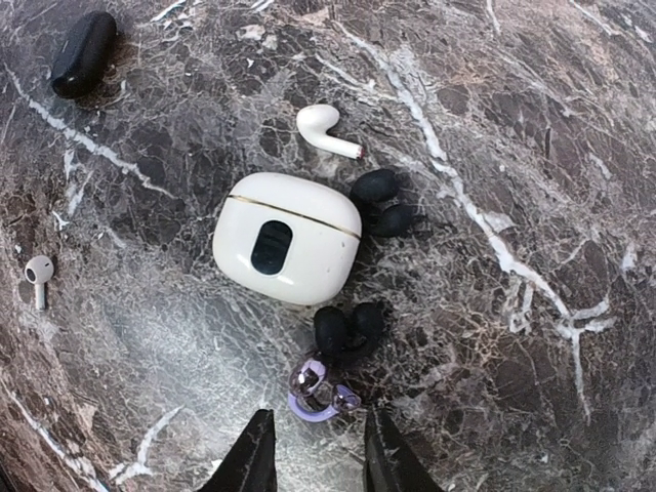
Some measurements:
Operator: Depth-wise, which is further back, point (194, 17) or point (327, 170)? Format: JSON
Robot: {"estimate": "point (194, 17)"}
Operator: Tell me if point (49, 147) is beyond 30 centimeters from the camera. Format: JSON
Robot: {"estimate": false}
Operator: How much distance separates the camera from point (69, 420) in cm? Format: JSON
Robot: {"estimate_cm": 14.5}
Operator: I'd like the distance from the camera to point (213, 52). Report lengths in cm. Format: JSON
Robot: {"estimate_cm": 16.5}
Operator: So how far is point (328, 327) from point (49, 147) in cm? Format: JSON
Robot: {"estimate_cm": 20.6}
